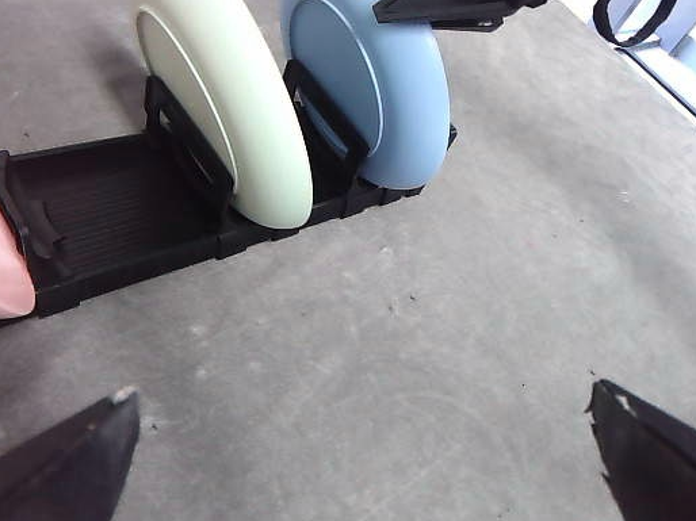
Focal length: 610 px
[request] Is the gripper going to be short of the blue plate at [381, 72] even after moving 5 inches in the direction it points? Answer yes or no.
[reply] yes
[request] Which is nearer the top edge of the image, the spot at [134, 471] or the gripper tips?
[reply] the gripper tips
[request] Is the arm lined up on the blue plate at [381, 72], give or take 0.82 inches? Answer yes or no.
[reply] no
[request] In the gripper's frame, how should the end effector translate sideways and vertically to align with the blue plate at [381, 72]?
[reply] right: 0.3 inches; up: 1.7 inches
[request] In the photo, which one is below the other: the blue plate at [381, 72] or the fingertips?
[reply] the fingertips
